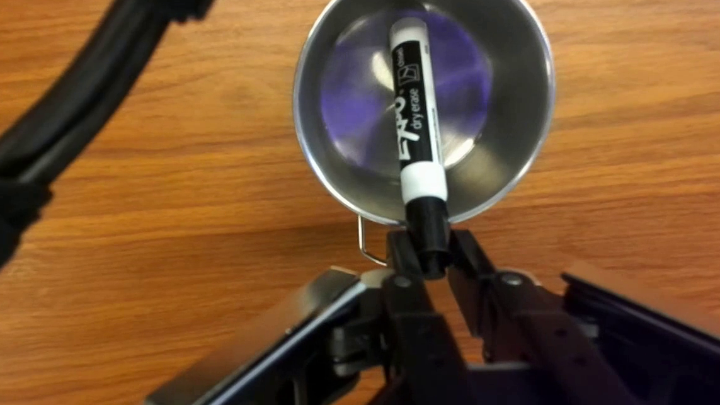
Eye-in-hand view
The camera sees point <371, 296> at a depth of 12.6 cm.
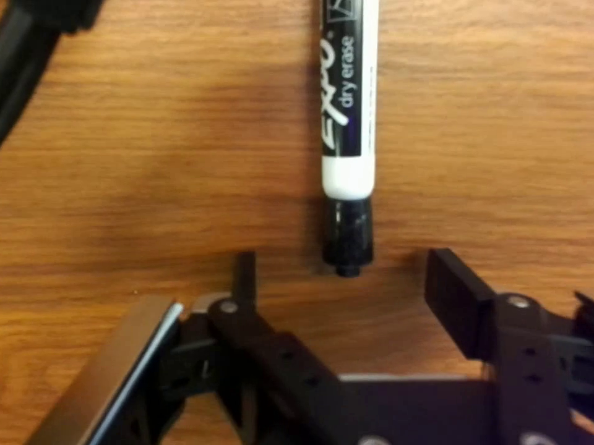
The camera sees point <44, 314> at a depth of 18.0 cm.
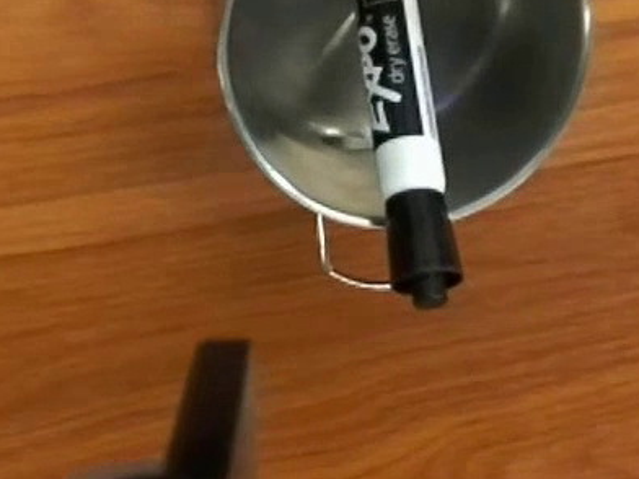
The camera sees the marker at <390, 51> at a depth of 32.5 cm.
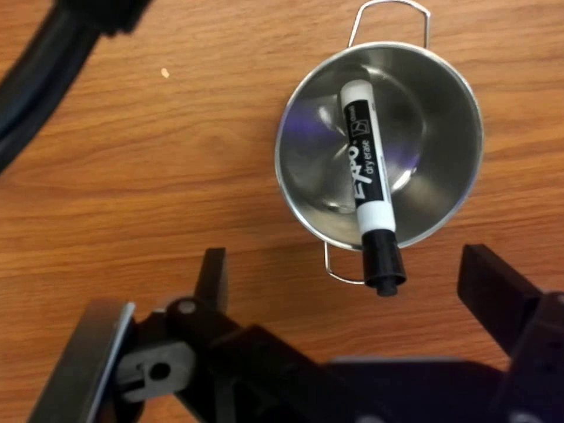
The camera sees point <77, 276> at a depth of 29.6 cm.
